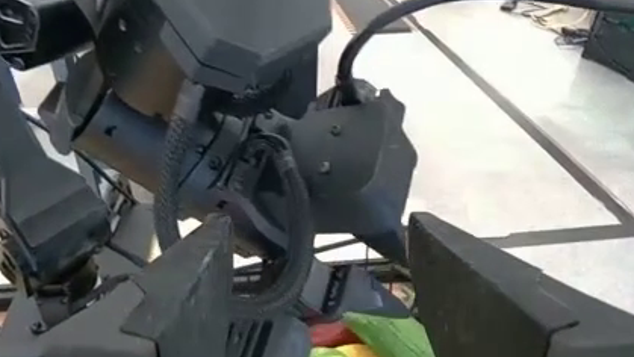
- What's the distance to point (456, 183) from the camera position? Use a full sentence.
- Point (456, 183) has a depth from the camera of 215.0 cm.
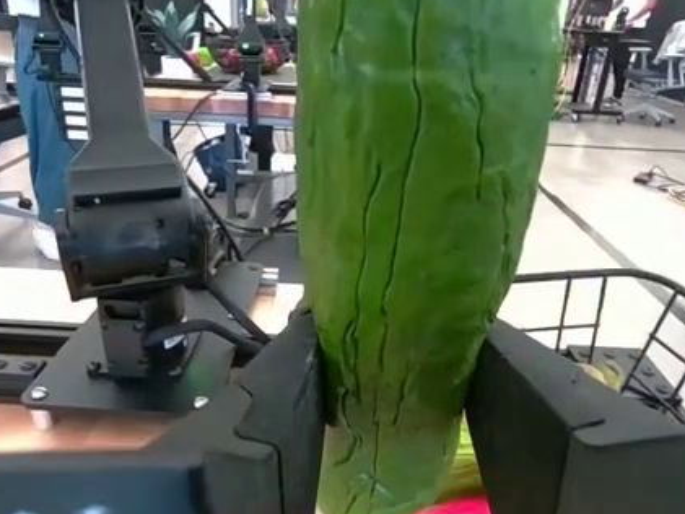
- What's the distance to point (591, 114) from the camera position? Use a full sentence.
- Point (591, 114) has a depth from the camera of 556.5 cm.
